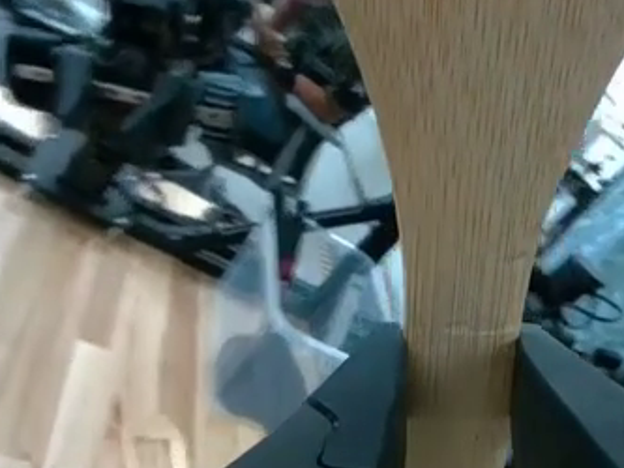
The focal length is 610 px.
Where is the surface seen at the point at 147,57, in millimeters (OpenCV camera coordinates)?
(-137, -150, 543)

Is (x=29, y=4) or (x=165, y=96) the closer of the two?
(x=165, y=96)

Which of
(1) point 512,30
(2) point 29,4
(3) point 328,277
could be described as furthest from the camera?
(2) point 29,4

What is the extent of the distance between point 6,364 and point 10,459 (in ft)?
0.309

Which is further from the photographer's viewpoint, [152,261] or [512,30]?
[152,261]

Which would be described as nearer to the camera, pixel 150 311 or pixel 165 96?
pixel 165 96

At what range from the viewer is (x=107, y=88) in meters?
0.543

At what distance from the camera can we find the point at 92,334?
0.658 meters

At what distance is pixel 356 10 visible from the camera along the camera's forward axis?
0.079m

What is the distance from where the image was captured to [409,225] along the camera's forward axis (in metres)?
0.089

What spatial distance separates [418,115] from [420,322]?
0.032 m

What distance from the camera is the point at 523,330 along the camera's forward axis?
3.73 inches

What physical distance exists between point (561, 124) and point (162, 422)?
609mm

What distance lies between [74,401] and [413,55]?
1.901 ft

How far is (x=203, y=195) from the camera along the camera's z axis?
1.005 metres

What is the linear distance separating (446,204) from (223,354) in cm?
68.2

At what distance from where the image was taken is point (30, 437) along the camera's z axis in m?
0.529

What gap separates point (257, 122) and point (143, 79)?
1.480 metres

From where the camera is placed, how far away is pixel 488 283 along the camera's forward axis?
90 mm

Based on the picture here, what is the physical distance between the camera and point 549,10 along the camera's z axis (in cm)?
7.5

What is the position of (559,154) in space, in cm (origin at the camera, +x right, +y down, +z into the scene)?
(3.5, -1.1, 8.2)

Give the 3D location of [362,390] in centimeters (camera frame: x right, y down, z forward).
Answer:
(0.7, 2.0, 7.6)

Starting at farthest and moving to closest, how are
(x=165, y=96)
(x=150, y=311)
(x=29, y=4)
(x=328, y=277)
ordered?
(x=29, y=4) → (x=328, y=277) → (x=150, y=311) → (x=165, y=96)
